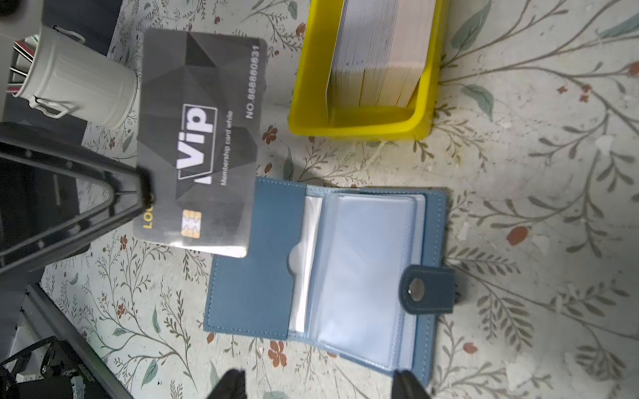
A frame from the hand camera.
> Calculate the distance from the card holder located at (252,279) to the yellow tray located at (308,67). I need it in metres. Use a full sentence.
A string stretched from the card holder located at (252,279) to the yellow tray located at (308,67) would measure 0.144 meters.
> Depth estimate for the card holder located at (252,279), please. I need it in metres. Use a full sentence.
The estimated depth of the card holder located at (252,279) from the camera is 0.227 meters.
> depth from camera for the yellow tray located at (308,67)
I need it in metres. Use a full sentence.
The estimated depth of the yellow tray located at (308,67) from the camera is 0.234 meters.
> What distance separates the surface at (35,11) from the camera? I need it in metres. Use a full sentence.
The camera sees the surface at (35,11) at a depth of 0.153 meters.
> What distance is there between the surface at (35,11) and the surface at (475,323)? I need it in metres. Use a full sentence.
Measured in 3D, the distance from the surface at (35,11) to the surface at (475,323) is 0.258 meters.
